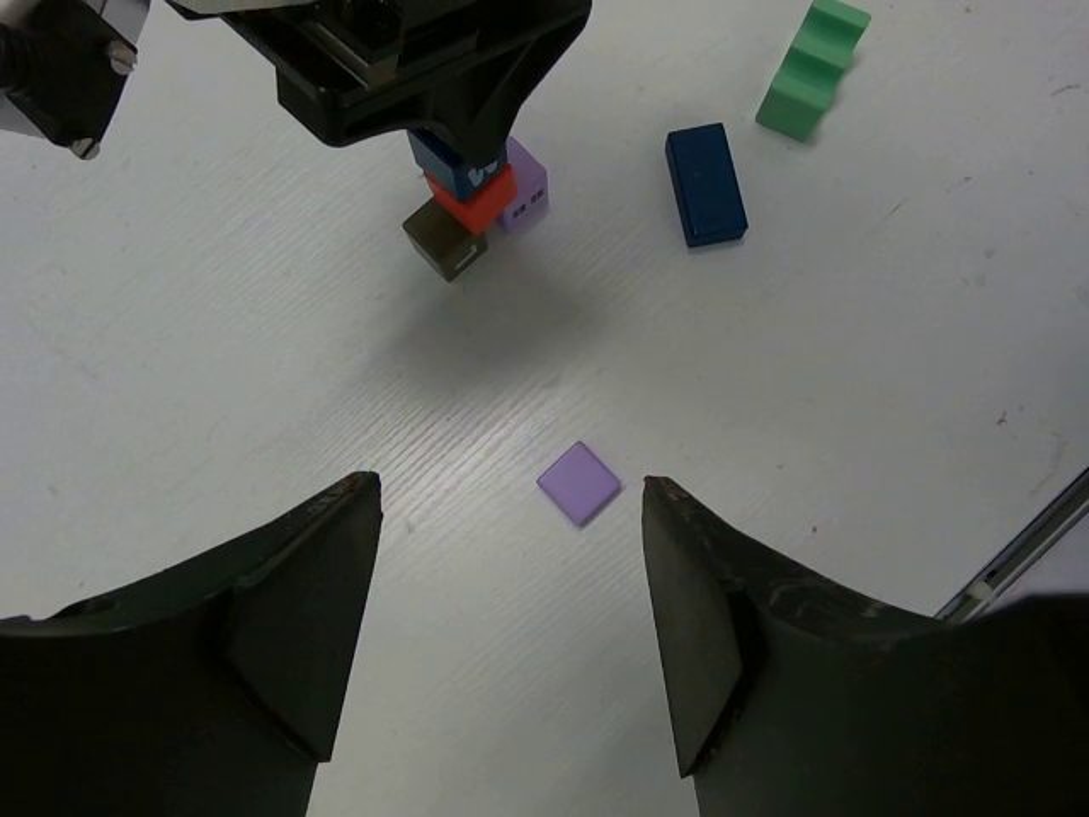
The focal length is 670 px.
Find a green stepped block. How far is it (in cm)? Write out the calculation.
Pixel: (800, 97)
Edges: (786, 54), (839, 81)
Apparent size = √((839 - 786)² + (81 - 54)²) = 59 px
True size ≈ 3.0 cm
Depth = focal length · true size / apparent size = 670 · 3.0 / 59 = 34.1 cm
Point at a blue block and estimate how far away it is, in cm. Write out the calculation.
Pixel: (698, 154)
Edges: (692, 127), (719, 242)
Apparent size = √((719 - 692)² + (242 - 127)²) = 118 px
True size ≈ 6.2 cm
Depth = focal length · true size / apparent size = 670 · 6.2 / 118 = 35.2 cm
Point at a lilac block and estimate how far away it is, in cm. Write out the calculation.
Pixel: (575, 484)
Edges: (558, 462), (603, 508)
Apparent size = √((603 - 558)² + (508 - 462)²) = 64 px
True size ≈ 3.1 cm
Depth = focal length · true size / apparent size = 670 · 3.1 / 64 = 32.5 cm
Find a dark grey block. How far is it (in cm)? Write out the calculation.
Pixel: (444, 242)
Edges: (418, 209), (472, 263)
Apparent size = √((472 - 418)² + (263 - 209)²) = 76 px
True size ≈ 3.8 cm
Depth = focal length · true size / apparent size = 670 · 3.8 / 76 = 33.5 cm
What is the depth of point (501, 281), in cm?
35.3
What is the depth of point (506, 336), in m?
0.349
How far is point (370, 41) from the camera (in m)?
0.146
